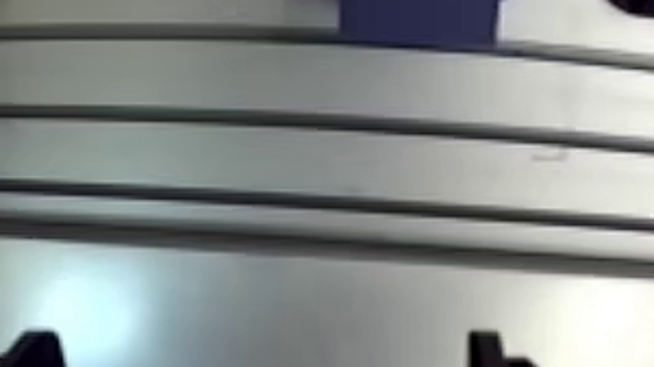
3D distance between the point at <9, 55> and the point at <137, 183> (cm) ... 12
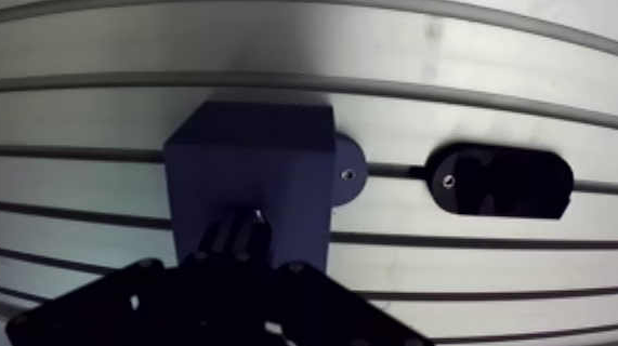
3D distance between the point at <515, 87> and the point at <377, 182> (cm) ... 10
